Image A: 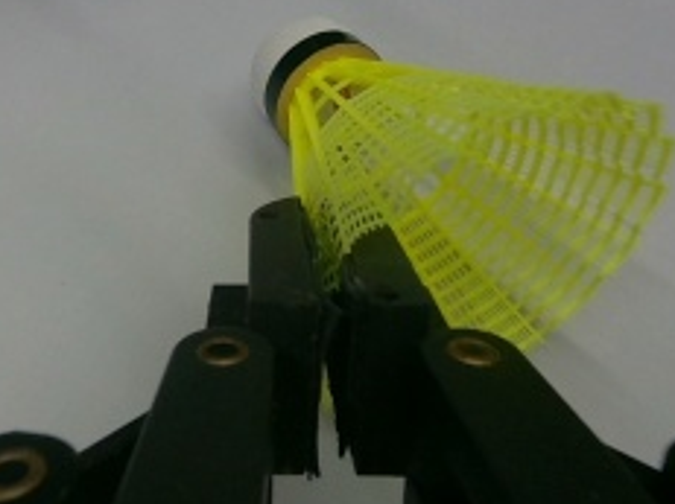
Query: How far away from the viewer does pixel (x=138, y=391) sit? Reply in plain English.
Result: Close to 0.114 metres.
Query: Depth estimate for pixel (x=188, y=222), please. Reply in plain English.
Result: Around 0.133 metres.
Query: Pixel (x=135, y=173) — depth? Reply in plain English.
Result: 0.137 metres.
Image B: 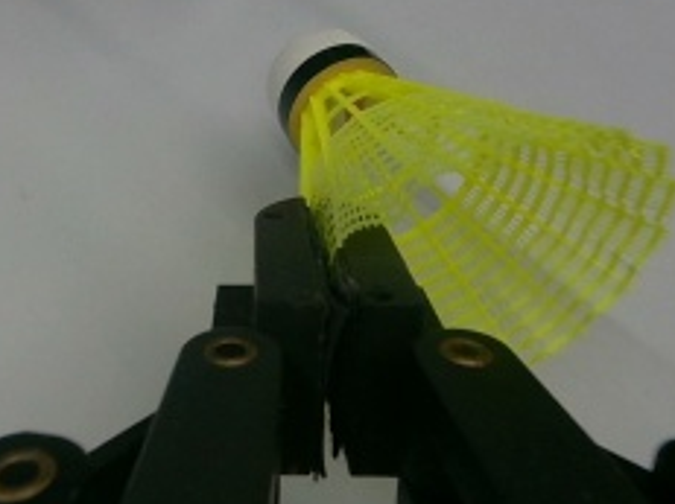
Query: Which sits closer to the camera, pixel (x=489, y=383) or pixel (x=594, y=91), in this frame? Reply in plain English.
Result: The closer one is pixel (x=489, y=383).
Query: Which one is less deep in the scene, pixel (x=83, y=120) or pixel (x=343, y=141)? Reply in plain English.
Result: Pixel (x=343, y=141).
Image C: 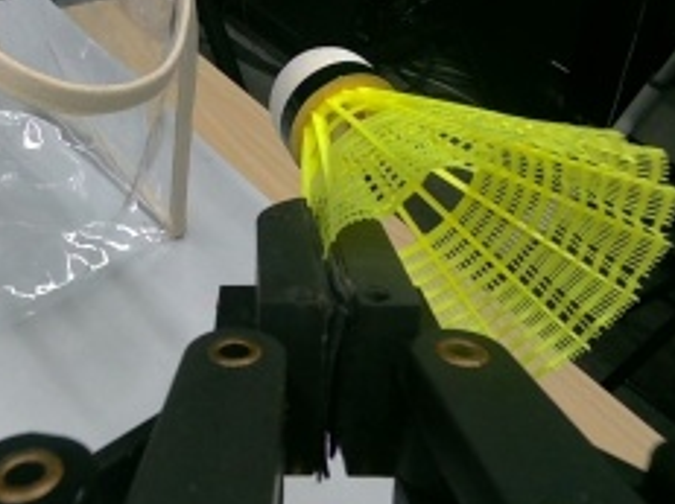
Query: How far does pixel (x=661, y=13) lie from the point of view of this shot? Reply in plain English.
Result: About 1.460 metres.
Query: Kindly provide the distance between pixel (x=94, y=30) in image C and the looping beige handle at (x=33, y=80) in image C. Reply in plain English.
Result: roughly 0.409 metres
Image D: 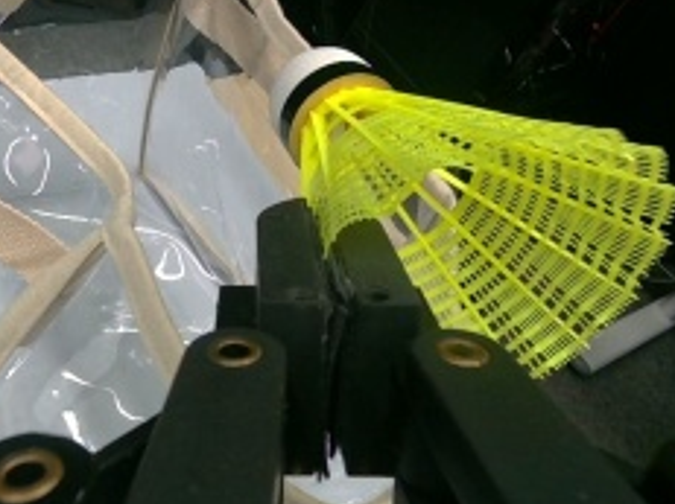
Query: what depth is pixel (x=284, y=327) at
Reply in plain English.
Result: Around 0.078 metres.
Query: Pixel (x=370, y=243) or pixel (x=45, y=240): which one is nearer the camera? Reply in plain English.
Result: Pixel (x=370, y=243) is the nearer one.
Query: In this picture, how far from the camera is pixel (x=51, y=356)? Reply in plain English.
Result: It's 0.335 metres away.
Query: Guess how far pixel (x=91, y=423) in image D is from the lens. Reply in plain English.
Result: The depth is 0.323 metres.
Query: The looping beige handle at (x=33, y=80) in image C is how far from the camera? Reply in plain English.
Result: Maybe 0.165 metres.
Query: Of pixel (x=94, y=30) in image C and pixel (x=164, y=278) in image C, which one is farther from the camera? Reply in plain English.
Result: Pixel (x=94, y=30) in image C is farther.
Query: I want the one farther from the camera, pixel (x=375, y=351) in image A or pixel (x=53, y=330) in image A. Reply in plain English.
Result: I'd go with pixel (x=53, y=330) in image A.
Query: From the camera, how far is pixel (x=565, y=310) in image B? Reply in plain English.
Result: Looks like 0.137 metres.
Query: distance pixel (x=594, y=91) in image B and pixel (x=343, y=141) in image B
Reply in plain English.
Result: Roughly 0.132 metres in a straight line.
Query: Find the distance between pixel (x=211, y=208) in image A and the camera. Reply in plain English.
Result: The camera is 0.135 metres from pixel (x=211, y=208) in image A.
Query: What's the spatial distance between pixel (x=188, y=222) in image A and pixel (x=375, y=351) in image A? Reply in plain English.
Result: The distance is about 0.069 metres.
